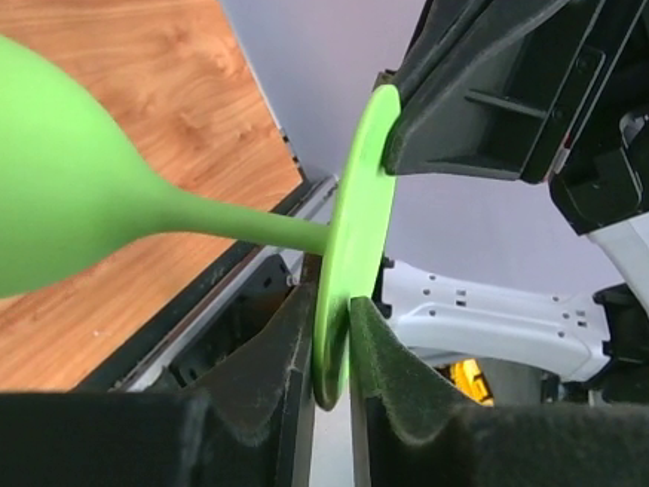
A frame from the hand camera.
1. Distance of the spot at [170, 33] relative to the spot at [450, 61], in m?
~0.482 m
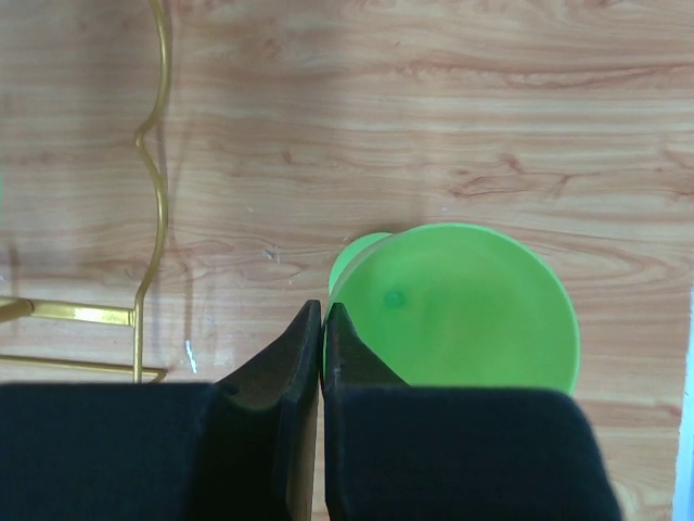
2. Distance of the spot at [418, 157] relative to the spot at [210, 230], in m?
~0.159 m
